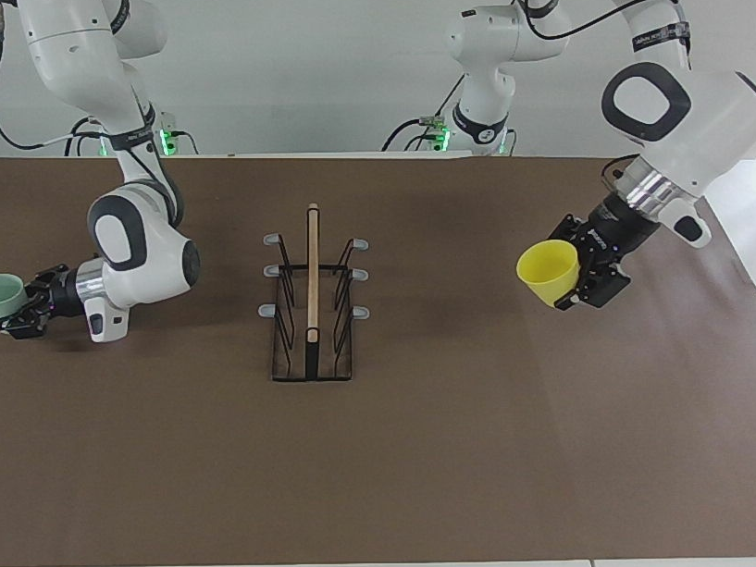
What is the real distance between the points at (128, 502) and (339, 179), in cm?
73.3
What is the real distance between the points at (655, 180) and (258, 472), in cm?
67.0
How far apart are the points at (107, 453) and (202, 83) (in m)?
1.287
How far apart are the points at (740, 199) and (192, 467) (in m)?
1.232
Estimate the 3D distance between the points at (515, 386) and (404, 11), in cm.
116.6
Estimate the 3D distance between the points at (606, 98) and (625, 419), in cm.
51.2
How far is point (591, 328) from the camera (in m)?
1.009
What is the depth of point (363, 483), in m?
0.852
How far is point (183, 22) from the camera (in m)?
1.634
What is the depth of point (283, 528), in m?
0.810
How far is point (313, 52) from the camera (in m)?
1.742
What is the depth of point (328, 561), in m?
0.786
